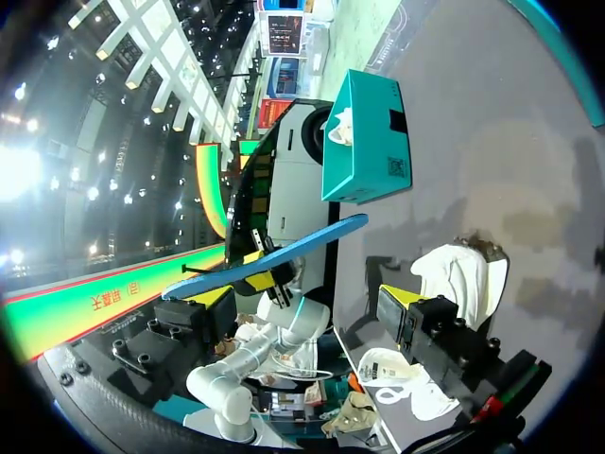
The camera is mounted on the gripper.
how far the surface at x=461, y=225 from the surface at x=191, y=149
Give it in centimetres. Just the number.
807.5
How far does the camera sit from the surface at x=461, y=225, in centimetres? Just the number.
24.1
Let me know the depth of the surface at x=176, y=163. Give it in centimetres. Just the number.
577.3
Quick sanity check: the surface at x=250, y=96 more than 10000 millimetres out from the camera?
No.
